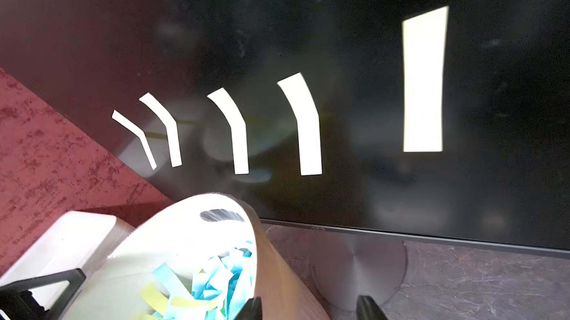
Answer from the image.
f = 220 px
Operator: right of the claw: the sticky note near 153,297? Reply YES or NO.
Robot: NO
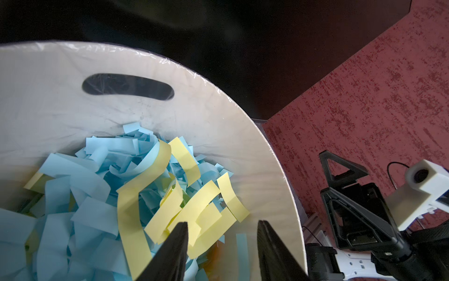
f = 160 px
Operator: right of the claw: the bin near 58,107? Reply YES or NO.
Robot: NO
